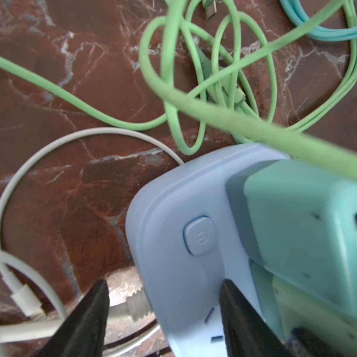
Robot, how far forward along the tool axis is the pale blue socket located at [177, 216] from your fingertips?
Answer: Roughly 0.6 centimetres
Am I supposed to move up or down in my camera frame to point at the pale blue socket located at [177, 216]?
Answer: Up
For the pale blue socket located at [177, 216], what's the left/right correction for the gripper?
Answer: Right by 0.6 centimetres
